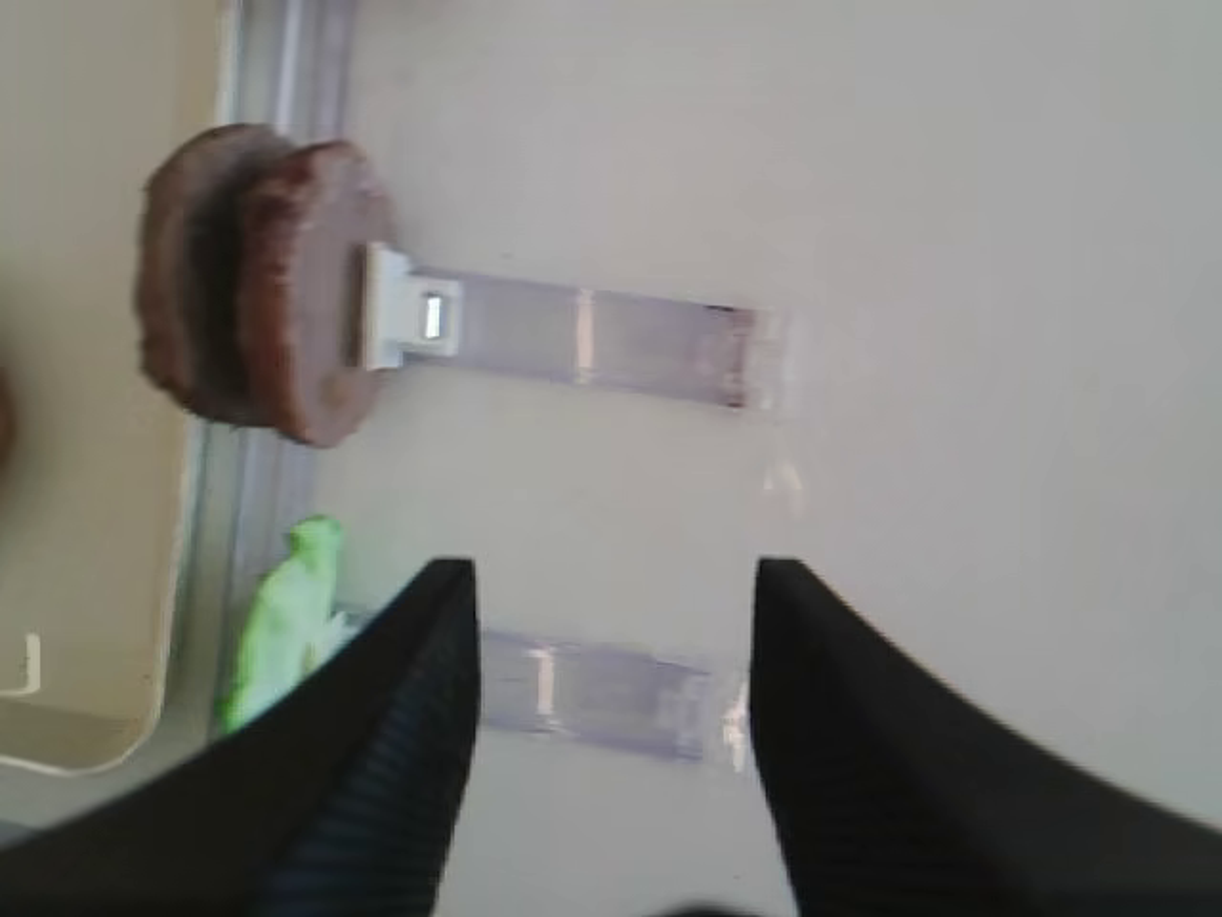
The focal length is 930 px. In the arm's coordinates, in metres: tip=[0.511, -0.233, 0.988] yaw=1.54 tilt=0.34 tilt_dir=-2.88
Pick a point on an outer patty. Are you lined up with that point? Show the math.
Outer patty: at (193, 195)
Going straight down, the gripper lands at: (669, 471)
Offset right in the image ≈ -0.119 m
Offset up in the image ≈ 0.078 m
Image right, in the arm's axes = (cos(yaw), sin(yaw)) = (cos(1.54), sin(1.54)) = (0.031, 1.000)
Image up, in the arm's axes = (-sin(yaw), cos(yaw)) = (-1.000, 0.031)
Move = offset right × image right + offset up × image up = -0.119 × (0.031, 1.000) + 0.078 × (-1.000, 0.031) = (-0.082, -0.117) m
Target = tip + move = (0.511, -0.233) + (-0.082, -0.117) = (0.429, -0.350) m
Length of the move = √((-0.082)² + (-0.117)²) = 0.143 m
Lined up (within 0.02 m)? 0.143 ≥ 0.02, so no
